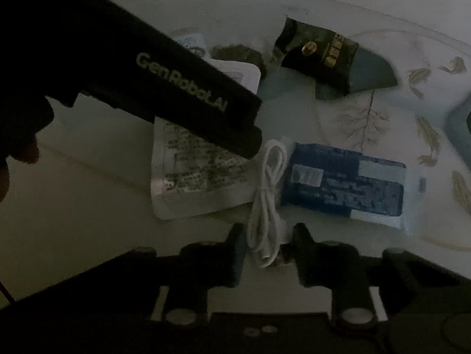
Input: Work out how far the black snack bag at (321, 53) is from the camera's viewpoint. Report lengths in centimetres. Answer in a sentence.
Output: In this image, the depth of the black snack bag at (321, 53) is roughly 22.1 cm.
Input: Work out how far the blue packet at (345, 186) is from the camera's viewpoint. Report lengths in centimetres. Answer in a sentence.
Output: In this image, the depth of the blue packet at (345, 186) is roughly 17.6 cm.
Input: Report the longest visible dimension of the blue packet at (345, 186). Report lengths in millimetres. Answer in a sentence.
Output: Measured end to end, the blue packet at (345, 186) is approximately 76 mm.
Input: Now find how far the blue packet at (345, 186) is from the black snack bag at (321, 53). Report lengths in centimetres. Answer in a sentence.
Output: The distance from the black snack bag at (321, 53) to the blue packet at (345, 186) is 10.9 cm.
